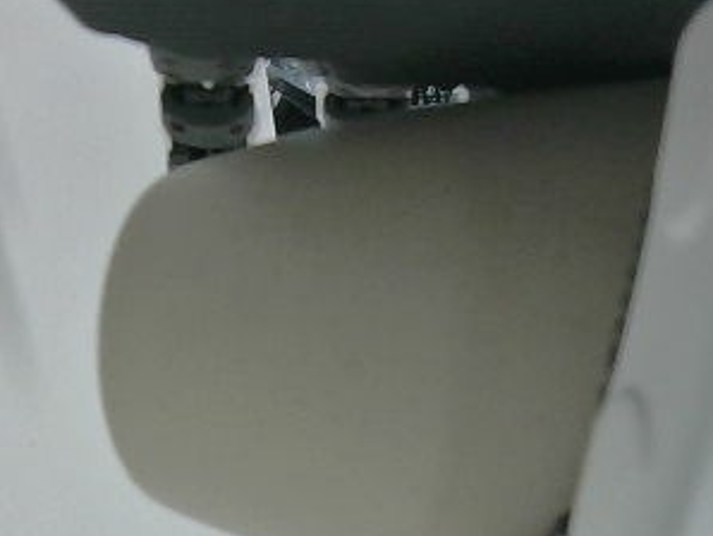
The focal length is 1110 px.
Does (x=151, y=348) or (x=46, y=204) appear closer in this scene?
(x=151, y=348)

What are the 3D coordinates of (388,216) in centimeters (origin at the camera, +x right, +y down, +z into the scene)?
(0.4, -0.5, 12.0)

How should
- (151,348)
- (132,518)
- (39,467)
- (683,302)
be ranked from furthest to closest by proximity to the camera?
(132,518), (39,467), (151,348), (683,302)

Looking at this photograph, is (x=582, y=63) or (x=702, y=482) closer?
(x=702, y=482)

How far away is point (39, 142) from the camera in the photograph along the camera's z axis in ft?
1.105

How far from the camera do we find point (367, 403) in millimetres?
116

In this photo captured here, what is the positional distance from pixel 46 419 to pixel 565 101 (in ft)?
0.819

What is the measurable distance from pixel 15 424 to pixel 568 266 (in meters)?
0.240

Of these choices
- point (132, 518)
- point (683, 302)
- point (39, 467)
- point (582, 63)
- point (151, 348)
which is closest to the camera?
point (683, 302)

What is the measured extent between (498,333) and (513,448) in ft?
0.038

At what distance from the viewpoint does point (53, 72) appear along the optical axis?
0.348 meters

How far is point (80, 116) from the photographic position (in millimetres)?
365

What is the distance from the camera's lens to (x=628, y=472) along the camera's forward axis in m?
0.085

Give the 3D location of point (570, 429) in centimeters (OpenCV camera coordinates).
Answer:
(2.1, 1.6, 10.5)

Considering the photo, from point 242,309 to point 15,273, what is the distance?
21.0cm

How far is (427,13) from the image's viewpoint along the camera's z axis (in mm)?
93

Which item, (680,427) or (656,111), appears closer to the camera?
(680,427)

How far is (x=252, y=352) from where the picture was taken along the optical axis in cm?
12.5

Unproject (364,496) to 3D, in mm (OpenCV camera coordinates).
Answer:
(1, 25, 118)

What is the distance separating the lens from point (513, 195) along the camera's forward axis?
113 millimetres

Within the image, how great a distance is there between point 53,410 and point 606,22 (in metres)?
0.271

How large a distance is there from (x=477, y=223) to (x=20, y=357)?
23.1 cm

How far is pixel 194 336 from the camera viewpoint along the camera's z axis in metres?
0.129
